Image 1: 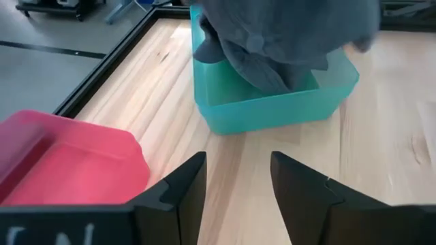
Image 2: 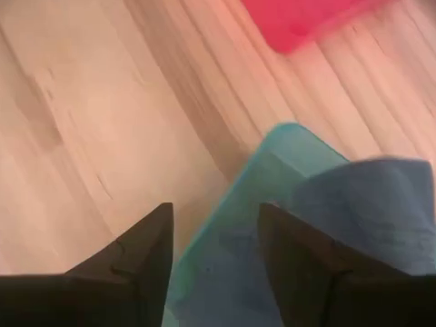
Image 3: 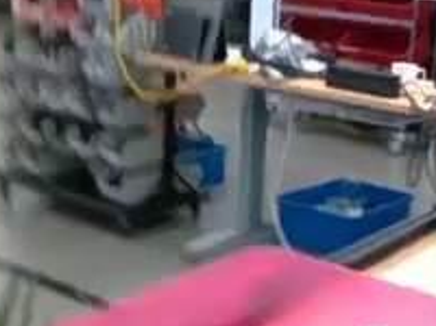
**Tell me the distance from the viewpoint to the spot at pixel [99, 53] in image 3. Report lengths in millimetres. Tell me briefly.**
About 3130 millimeters from the camera.

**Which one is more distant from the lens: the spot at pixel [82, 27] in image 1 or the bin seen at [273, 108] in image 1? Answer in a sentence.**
The more distant is the spot at pixel [82, 27] in image 1.

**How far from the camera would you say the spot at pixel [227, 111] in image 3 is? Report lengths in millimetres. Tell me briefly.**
Looks like 4261 millimeters.

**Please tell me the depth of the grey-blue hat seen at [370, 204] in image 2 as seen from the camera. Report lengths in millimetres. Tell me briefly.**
174 millimeters or so.

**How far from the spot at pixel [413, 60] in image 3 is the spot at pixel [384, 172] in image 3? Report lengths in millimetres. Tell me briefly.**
Around 1146 millimeters, point to point.

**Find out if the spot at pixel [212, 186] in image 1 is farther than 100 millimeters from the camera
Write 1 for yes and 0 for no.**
1

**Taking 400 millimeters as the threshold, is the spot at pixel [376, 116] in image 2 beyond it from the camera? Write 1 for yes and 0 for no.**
0

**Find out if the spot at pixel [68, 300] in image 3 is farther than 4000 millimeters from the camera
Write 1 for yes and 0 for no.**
0

